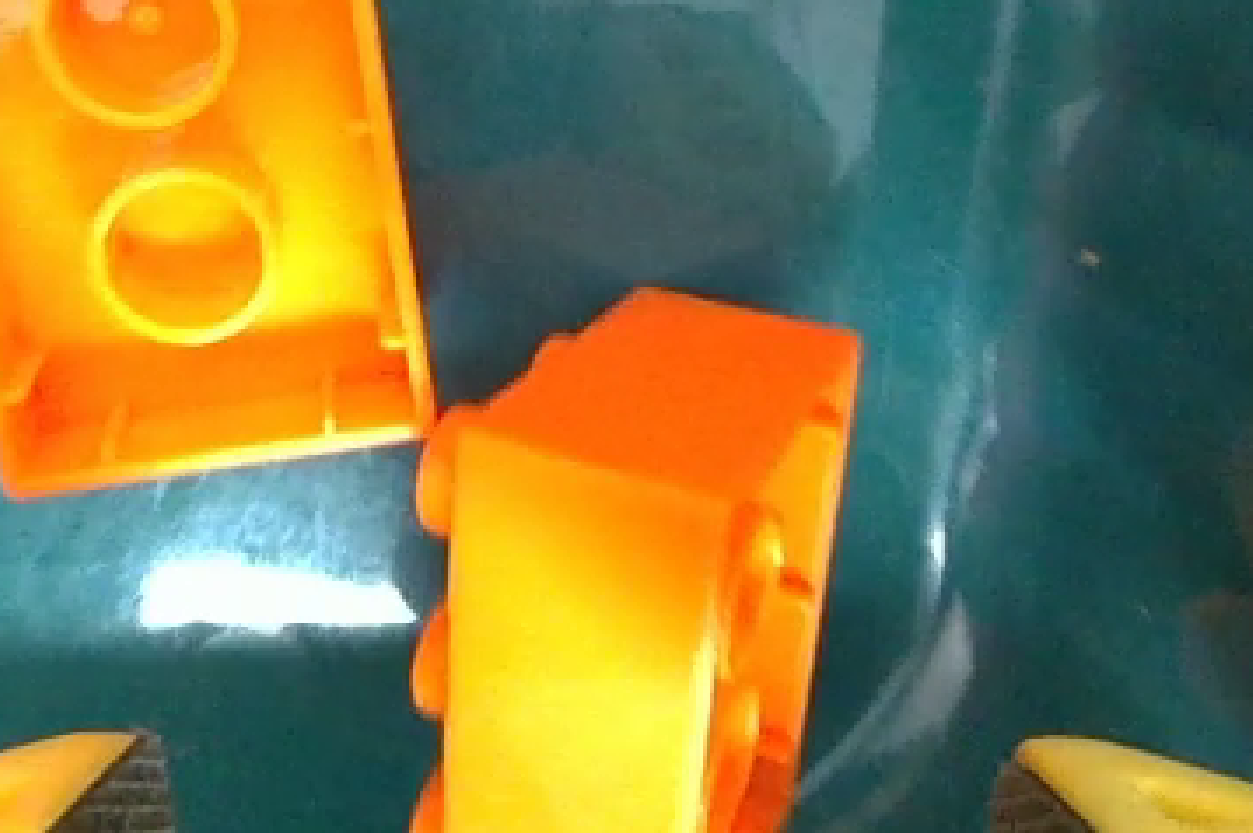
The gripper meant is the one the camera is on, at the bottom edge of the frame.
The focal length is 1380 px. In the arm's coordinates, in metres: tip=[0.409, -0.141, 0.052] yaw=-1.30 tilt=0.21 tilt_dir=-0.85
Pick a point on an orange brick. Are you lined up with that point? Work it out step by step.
Orange brick: at (635, 505)
Where the gripper would land: (577, 799)
Error right in the picture ≈ 0.005 m
Error up in the picture ≈ 0.021 m
Picture right, in the arm's axes = (cos(yaw), sin(yaw)) = (cos(-1.30), sin(-1.30)) = (0.267, -0.964)
Picture up, in the arm's axes = (-sin(yaw), cos(yaw)) = (0.964, 0.267)
Move = error right * picture right + error up * picture up = 0.005 * (0.267, -0.964) + 0.021 * (0.964, 0.267) = (0.022, 0.001) m
New position = tip + move = (0.409, -0.141) + (0.022, 0.001) = (0.431, -0.140) m
Length of the move = sqrt(0.022^2 + 0.001^2) = 0.022 m
Lined up (within 0.02 m)? 0.022 >= 0.02, so no
